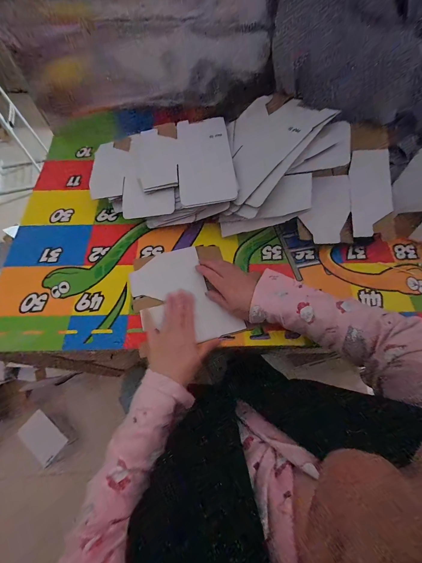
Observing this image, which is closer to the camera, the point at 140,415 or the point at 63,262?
the point at 140,415

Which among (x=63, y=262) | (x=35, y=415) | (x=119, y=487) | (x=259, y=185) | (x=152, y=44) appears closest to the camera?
(x=119, y=487)

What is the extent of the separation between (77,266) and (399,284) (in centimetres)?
64.1

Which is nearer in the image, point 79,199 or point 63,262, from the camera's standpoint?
point 63,262

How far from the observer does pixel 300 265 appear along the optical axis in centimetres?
48.0

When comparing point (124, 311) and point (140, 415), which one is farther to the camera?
point (124, 311)

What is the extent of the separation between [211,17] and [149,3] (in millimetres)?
135

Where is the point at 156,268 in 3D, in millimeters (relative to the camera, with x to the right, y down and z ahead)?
(-110, -27, 477)

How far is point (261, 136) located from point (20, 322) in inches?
23.12

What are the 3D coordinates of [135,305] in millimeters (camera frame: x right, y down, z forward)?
(-144, 45, 447)

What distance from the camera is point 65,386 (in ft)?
3.152

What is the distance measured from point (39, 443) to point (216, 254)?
1.069 m

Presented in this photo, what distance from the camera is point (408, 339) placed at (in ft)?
1.034

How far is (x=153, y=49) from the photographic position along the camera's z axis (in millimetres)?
552

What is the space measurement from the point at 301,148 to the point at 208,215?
21.0 cm

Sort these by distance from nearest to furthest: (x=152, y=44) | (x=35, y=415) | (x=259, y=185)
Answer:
(x=259, y=185) → (x=152, y=44) → (x=35, y=415)

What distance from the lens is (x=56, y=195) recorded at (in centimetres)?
55.3

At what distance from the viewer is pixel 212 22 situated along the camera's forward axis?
0.495 meters

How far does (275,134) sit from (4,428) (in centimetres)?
136.3

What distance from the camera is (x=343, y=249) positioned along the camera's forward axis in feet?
1.598

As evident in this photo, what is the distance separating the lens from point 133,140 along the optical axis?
1.896 ft

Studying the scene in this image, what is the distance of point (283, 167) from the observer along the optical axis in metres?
0.430

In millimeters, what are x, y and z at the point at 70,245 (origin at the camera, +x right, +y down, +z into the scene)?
(-301, -78, 505)
